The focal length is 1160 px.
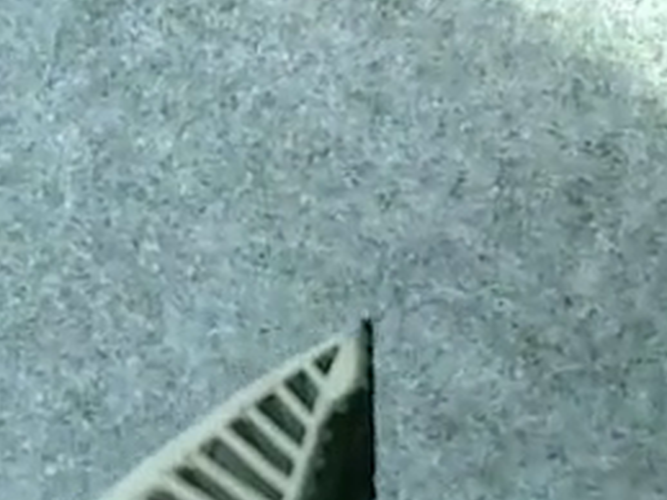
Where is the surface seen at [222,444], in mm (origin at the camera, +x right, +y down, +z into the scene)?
(-10, 18, 111)

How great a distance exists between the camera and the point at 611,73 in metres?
0.227

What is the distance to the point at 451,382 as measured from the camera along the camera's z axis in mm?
231

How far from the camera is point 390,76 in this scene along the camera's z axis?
0.810 feet

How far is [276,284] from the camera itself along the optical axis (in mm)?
248

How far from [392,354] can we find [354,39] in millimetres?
69

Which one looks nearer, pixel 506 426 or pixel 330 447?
pixel 330 447

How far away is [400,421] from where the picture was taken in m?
0.232

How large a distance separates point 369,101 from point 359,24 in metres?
0.018

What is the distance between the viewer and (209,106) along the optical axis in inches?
10.32

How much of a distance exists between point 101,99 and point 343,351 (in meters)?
0.163

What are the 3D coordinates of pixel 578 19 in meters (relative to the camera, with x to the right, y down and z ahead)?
(0.050, -0.047, 0.232)

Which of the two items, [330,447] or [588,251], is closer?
[330,447]

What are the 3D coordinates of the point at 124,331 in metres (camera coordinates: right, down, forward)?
(-0.044, 0.017, 0.260)

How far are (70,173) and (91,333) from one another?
3.7 cm

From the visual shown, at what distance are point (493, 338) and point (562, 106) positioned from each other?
49 mm

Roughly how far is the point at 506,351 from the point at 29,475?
0.107m

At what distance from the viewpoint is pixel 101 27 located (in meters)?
0.276

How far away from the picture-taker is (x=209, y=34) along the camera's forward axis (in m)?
0.266

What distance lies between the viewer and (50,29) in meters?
0.281
